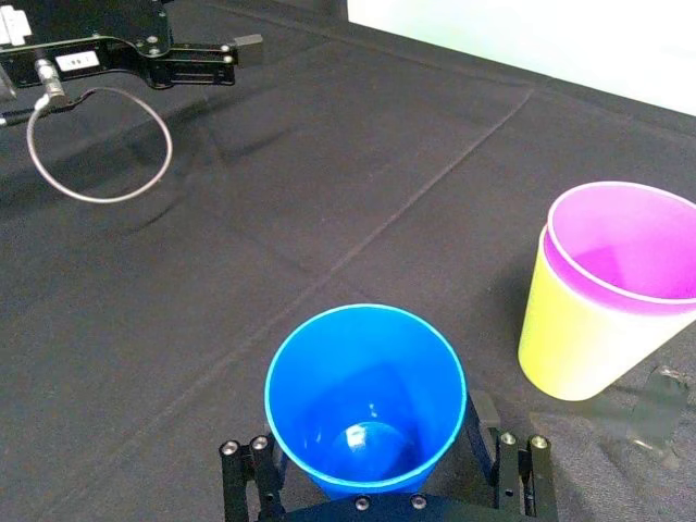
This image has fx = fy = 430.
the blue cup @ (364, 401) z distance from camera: 19.5 cm
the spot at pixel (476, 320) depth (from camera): 24.7 cm
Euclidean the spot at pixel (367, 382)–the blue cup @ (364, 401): 1.5 cm
